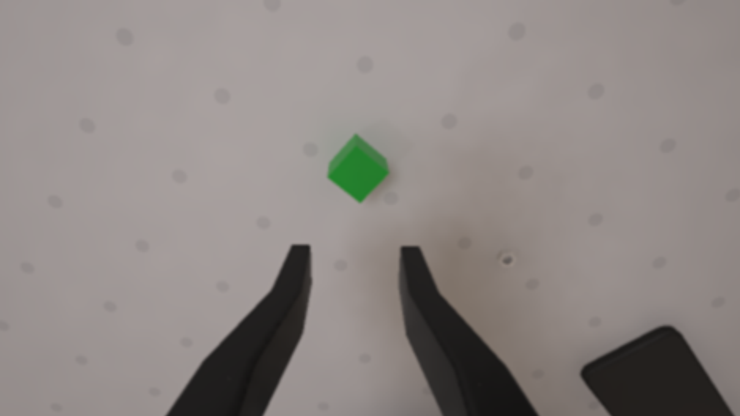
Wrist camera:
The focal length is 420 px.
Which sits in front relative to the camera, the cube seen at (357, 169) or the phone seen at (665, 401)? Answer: The nearer one is the cube.
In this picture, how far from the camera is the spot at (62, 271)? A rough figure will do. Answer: I'd say 10 inches.
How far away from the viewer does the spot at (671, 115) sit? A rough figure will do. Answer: 9 inches.
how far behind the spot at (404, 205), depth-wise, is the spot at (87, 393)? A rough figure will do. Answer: 2 inches more distance.
